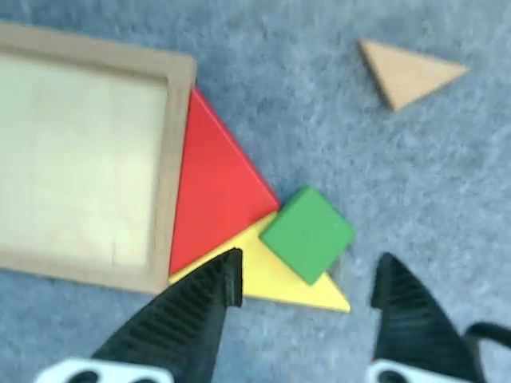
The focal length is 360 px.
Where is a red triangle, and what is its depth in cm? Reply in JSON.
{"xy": [216, 195], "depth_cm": 16.9}
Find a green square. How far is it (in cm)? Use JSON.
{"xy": [307, 233], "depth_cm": 16.4}
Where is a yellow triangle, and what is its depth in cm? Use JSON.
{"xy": [275, 279], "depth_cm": 18.1}
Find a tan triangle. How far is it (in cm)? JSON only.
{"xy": [407, 72], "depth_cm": 14.9}
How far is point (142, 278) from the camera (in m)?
0.18
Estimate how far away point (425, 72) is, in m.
0.15
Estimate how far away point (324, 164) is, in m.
0.17
